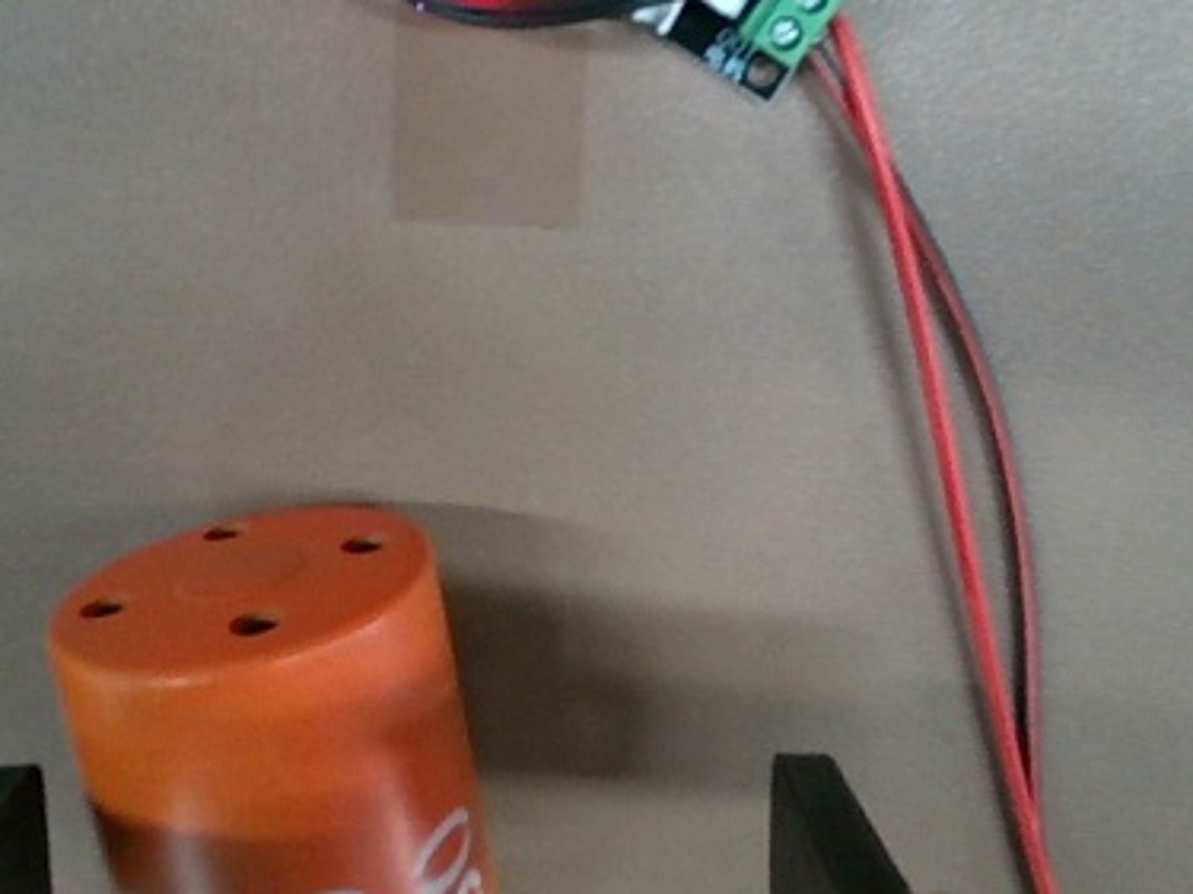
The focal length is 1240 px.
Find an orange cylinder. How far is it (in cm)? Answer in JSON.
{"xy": [262, 698], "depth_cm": 12.7}
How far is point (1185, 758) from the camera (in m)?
0.172
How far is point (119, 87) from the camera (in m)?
0.153
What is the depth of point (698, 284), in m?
0.157
